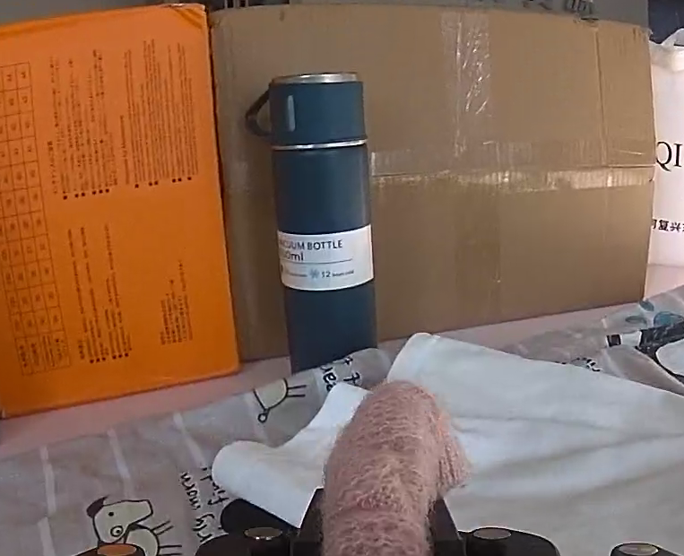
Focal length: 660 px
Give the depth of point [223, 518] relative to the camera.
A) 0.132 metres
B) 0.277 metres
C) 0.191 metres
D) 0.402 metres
B) 0.277 metres
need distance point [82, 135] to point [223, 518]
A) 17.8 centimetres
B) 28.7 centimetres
B) 28.7 centimetres
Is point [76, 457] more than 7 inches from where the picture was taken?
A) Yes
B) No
A) Yes
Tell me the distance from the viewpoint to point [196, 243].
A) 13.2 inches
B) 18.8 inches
B) 18.8 inches
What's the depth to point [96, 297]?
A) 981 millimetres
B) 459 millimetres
B) 459 millimetres
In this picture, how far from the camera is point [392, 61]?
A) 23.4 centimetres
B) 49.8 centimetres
B) 49.8 centimetres
